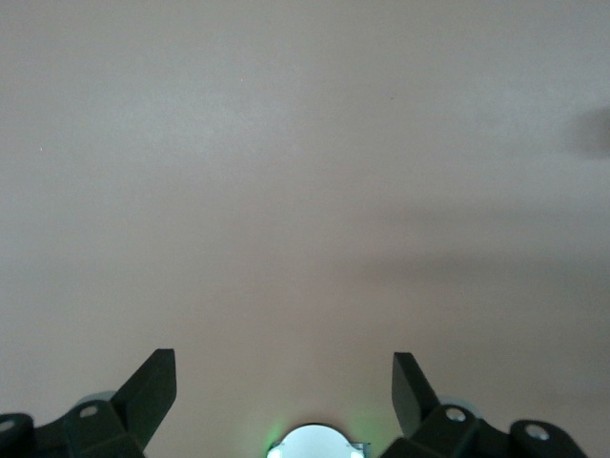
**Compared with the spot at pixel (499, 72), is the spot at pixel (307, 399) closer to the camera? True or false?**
False.

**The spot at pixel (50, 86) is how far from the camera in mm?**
614 millimeters.

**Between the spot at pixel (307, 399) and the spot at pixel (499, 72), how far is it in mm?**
665 millimeters.

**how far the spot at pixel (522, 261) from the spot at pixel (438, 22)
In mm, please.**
421 millimeters.

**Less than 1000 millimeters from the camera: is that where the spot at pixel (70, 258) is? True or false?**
True.

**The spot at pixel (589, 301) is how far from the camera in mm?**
649 millimeters.

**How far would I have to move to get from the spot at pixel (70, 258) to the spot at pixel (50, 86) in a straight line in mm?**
298 millimeters.

